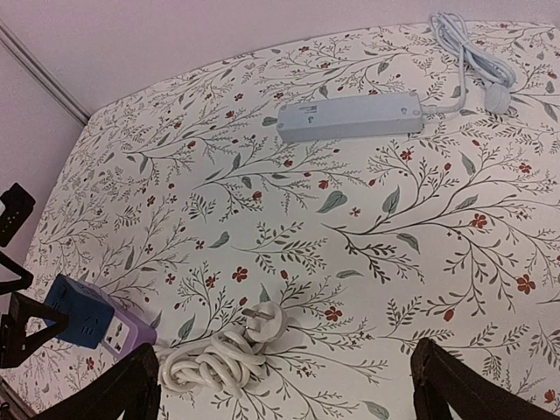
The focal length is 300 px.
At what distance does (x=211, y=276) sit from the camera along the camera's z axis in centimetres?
31.1

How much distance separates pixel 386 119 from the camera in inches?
11.83

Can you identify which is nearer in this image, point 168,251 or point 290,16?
point 168,251

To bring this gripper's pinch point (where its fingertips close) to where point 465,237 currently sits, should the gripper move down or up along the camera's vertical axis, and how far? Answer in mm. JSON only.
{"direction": "up", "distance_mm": 26}

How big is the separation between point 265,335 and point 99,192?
16.83 inches

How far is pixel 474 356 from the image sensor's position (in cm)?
18.8

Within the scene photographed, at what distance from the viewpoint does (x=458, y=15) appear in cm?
32.9

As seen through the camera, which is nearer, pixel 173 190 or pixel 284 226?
pixel 284 226

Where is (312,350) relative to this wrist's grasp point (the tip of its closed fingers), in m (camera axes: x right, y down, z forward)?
(0.026, 0.071, 0.146)

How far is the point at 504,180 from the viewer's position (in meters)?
0.246

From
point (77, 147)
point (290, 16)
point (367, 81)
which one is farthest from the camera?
point (77, 147)

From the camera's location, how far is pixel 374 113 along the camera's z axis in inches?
12.13

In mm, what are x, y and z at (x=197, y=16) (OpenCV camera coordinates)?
(-155, -355, 459)

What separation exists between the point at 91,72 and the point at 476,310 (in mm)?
839

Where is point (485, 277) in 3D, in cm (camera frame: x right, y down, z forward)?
(17.9, 6.1, 21.5)

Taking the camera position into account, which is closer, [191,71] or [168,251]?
[168,251]

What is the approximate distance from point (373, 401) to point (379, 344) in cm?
4.9

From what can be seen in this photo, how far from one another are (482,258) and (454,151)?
12.1 centimetres

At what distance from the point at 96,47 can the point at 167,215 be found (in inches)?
18.54

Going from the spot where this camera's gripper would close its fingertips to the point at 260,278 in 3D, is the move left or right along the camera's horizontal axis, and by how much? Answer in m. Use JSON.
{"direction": "left", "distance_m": 0.022}

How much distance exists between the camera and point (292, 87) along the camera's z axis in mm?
422

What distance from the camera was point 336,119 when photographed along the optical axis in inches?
12.70

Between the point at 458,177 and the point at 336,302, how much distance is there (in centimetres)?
17.6

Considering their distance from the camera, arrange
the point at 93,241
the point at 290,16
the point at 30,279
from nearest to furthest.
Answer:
the point at 30,279 < the point at 93,241 < the point at 290,16

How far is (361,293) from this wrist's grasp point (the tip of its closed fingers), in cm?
17.3

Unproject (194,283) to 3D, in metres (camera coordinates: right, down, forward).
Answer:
(-0.096, 0.083, 0.314)

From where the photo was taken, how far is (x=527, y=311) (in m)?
0.185
